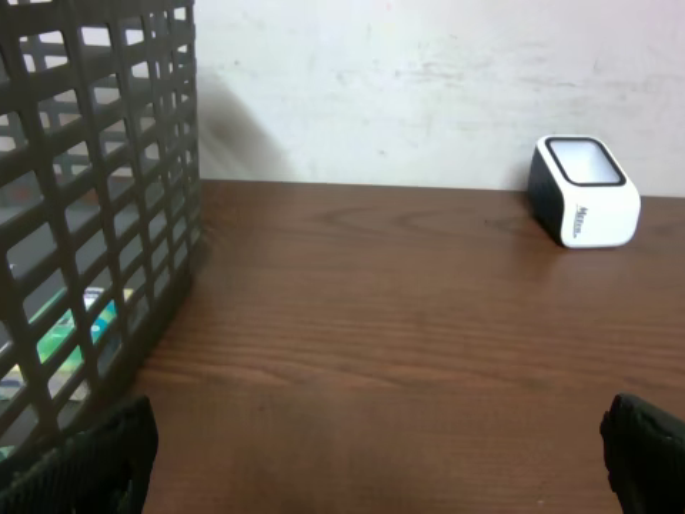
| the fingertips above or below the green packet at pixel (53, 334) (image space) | Below |
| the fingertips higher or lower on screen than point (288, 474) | Higher |
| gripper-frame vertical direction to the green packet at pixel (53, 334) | Down |
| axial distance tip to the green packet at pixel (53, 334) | 102 mm |
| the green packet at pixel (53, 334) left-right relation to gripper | Left |
